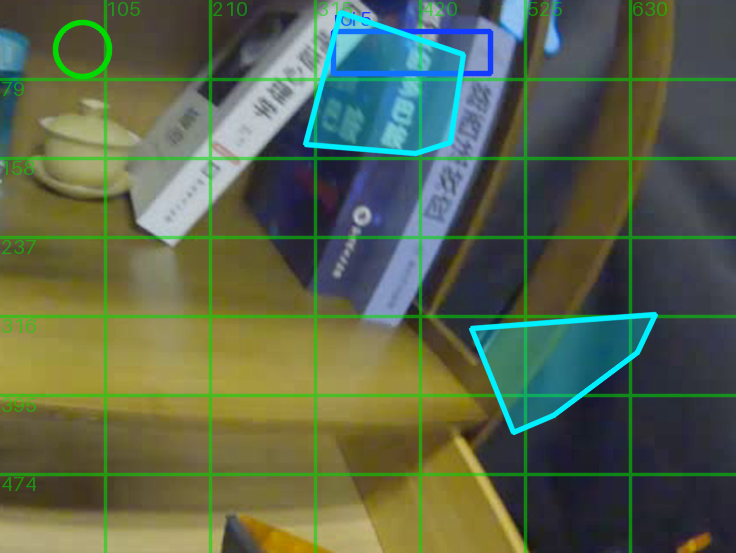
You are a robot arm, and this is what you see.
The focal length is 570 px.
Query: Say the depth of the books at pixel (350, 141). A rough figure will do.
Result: approx. 40 cm
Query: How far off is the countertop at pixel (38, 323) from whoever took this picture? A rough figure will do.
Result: approx. 24 cm
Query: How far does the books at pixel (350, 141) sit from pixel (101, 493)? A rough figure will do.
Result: approx. 31 cm
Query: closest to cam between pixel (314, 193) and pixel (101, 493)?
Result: pixel (101, 493)
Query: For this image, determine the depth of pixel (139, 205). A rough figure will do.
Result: approx. 39 cm
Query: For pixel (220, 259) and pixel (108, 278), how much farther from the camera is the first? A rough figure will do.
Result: approx. 10 cm
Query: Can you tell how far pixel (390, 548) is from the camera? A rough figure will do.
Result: approx. 35 cm
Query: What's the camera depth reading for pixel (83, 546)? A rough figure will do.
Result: approx. 24 cm
